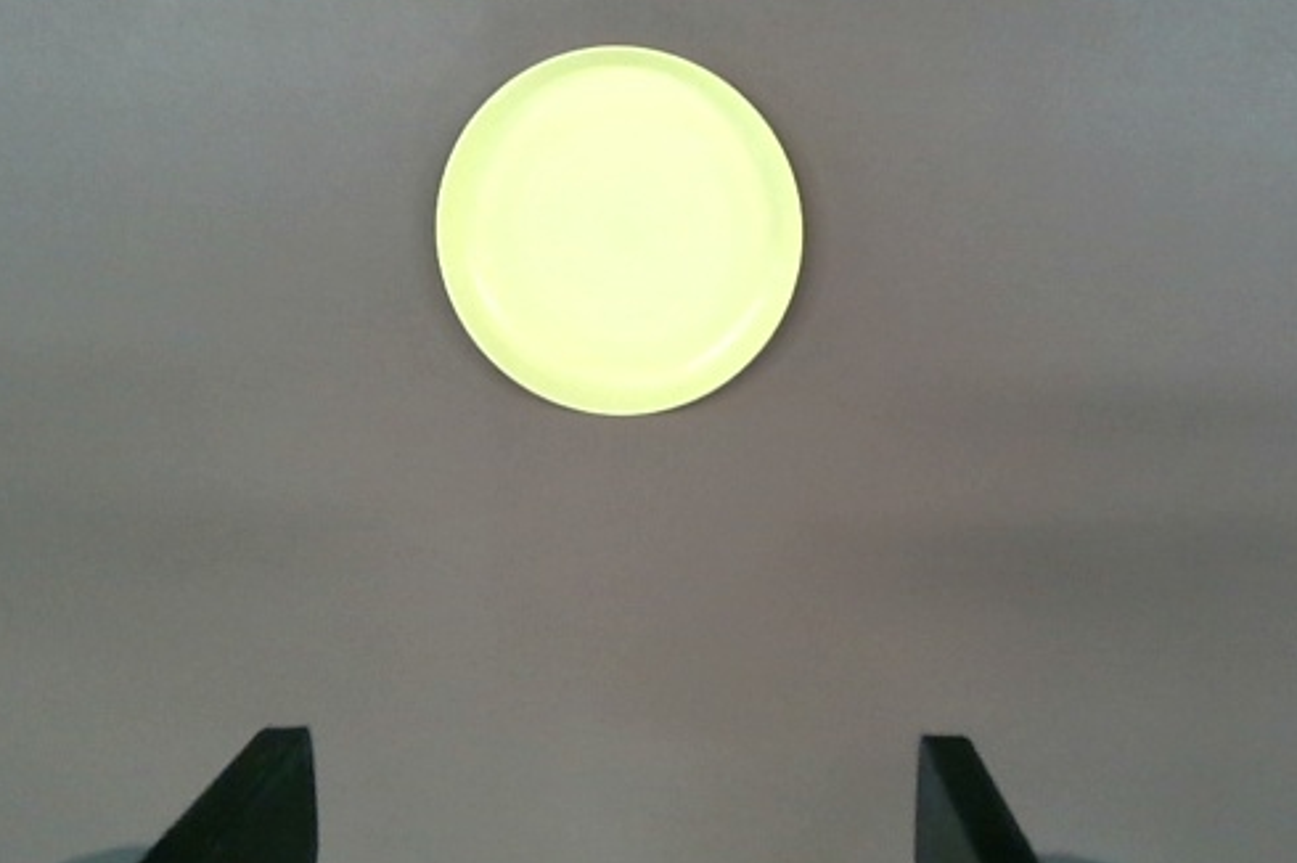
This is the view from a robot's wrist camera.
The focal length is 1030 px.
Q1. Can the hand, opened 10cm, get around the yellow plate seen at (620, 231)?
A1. no

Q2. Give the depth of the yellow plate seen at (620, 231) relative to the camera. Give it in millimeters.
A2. 523mm

